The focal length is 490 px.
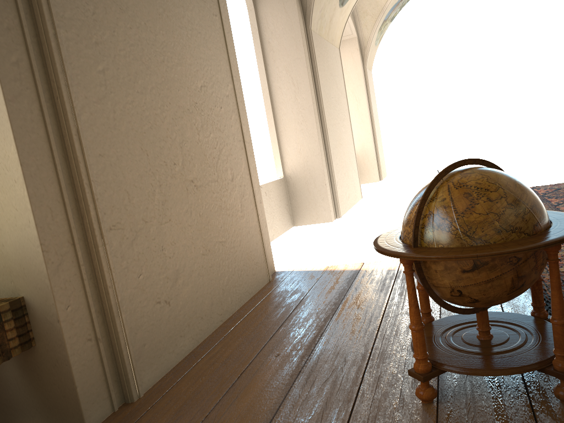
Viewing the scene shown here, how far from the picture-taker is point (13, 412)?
361 cm

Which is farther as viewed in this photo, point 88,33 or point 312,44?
point 312,44

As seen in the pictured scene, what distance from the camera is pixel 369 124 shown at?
17778mm

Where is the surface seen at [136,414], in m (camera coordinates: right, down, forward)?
(-1.06, 1.41, 3.57)

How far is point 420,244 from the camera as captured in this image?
2979 mm

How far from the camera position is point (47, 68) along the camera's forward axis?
135 inches

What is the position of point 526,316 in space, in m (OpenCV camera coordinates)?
(1.75, 0.68, 3.49)

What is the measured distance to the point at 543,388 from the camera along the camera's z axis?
9.81ft

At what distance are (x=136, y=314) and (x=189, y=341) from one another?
0.85 metres

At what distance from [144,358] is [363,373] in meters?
1.75

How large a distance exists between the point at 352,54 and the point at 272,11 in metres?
7.89

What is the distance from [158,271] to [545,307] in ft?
10.9

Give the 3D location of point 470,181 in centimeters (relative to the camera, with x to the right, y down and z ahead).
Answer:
(112, -24, 291)

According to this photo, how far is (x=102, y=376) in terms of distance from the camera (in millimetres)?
3608

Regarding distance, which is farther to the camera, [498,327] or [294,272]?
[294,272]

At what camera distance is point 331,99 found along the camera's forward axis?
11.7m

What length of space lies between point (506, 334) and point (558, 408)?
0.60 m

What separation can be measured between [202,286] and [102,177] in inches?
66.3

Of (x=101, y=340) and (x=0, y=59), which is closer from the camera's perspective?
(x=0, y=59)

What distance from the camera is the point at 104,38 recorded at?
396cm

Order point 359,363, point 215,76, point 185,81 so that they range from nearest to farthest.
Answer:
point 359,363 → point 185,81 → point 215,76

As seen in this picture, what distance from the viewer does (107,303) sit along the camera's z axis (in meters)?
3.67

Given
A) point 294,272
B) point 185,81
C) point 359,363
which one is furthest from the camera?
point 294,272
